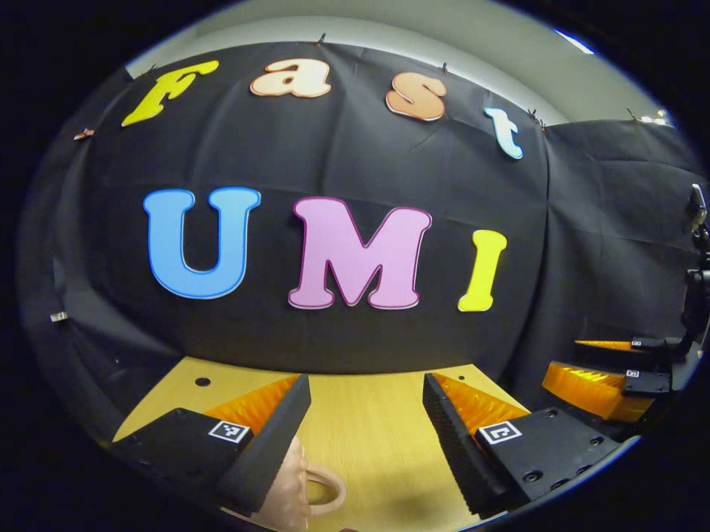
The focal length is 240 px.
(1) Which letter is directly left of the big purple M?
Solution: The blue U
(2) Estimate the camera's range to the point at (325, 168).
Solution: The distance from the camera to the point at (325, 168) is 57.7 centimetres.
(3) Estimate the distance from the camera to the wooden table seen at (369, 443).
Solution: The wooden table seen at (369, 443) has a depth from the camera of 35.9 centimetres.
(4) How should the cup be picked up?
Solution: Gently, by its handle or sides
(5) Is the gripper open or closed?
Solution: Open
